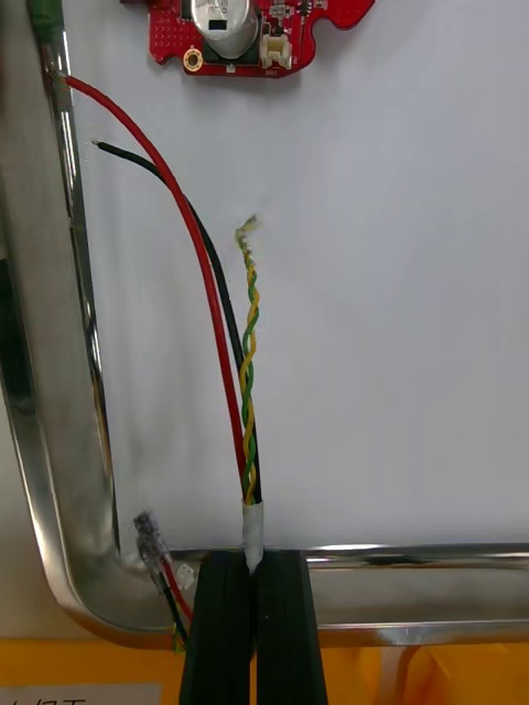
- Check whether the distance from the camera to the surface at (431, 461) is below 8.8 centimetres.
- No
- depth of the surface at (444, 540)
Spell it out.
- Nineteen centimetres
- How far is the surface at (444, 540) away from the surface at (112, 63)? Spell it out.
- Twenty-three centimetres
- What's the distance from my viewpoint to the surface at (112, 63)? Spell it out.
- Fourteen centimetres
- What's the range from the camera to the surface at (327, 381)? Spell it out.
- Seventeen centimetres
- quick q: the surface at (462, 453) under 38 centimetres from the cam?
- Yes
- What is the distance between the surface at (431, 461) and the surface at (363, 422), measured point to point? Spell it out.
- Four centimetres
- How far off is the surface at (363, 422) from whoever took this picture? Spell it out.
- Seventeen centimetres
